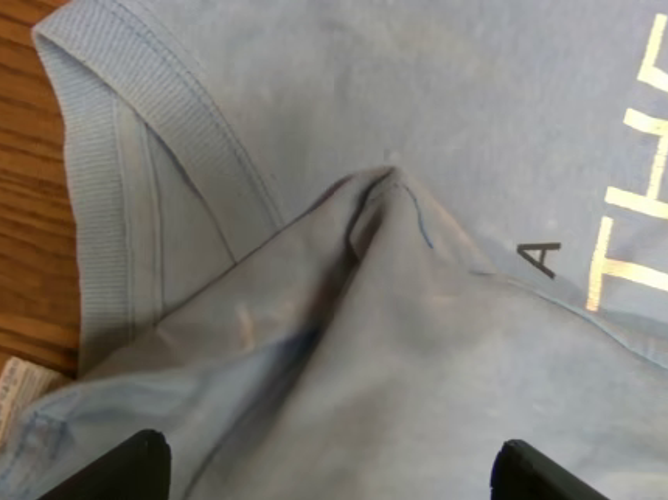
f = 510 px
- Along the tool's pointing axis, how far past the tip is the small white label? Measure in centimeters.
= 5
- Looking at the image, how far left or right of the fingertips is the small white label? Measure in centimeters.
= left 9
